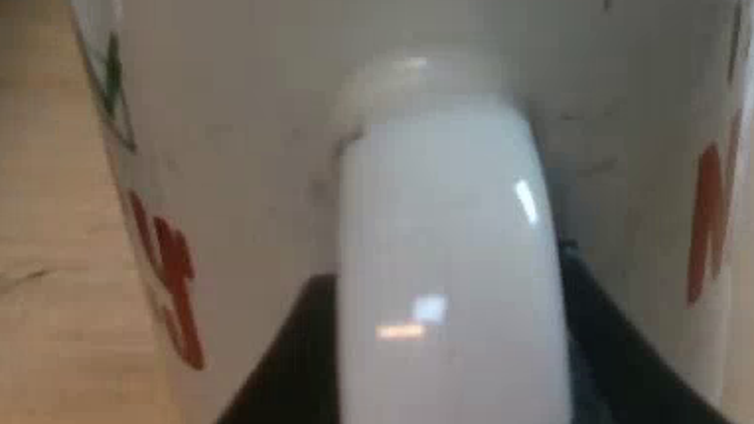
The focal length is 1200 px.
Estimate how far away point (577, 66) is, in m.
0.11
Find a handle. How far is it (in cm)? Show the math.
Pixel: (456, 411)
Opposite edges: (337, 314), (560, 309)
Apparent size = √((560 − 337)² + (314 − 309)²) = 223 px
Actual size ≈ 1.6 cm
Distance from the camera = focal length × actual size ÷ apparent size = 1200 × 1.6 ÷ 223 = 8.6 cm
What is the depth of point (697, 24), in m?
0.12
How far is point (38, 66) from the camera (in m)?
0.25
